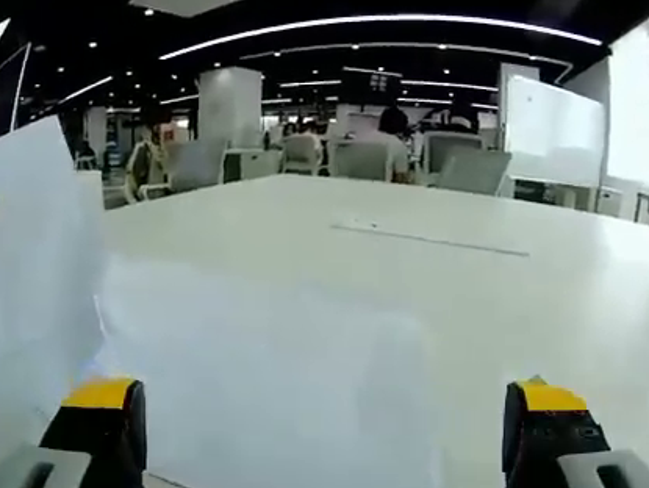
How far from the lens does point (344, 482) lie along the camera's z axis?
110 millimetres

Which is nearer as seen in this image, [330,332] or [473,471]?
[473,471]

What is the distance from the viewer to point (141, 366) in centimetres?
17.1

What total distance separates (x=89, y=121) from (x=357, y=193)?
5.643 meters

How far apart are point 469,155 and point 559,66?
17.709 ft

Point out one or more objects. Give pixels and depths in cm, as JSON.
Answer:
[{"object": "whiteboard", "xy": [551, 133], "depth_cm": 155.5}, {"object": "white table", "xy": [574, 313], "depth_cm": 23.9}, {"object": "thin strip", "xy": [426, 240], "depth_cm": 45.1}]

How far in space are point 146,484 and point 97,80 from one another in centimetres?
624.0

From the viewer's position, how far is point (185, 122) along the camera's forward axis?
16.262 ft

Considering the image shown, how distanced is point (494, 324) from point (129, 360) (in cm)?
26.8

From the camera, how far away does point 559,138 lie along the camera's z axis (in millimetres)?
1568

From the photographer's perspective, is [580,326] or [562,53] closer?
[580,326]

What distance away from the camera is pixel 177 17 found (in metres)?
3.381

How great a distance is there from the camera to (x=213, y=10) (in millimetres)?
3389

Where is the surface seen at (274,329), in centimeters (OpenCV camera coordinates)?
(-3.6, 6.1, 22.7)

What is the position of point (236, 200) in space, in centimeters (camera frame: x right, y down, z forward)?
(-19.2, -9.4, 69.9)

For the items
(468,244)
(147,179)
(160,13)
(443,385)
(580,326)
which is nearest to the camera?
(443,385)

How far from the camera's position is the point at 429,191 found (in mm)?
929

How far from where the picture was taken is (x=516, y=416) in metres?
0.074
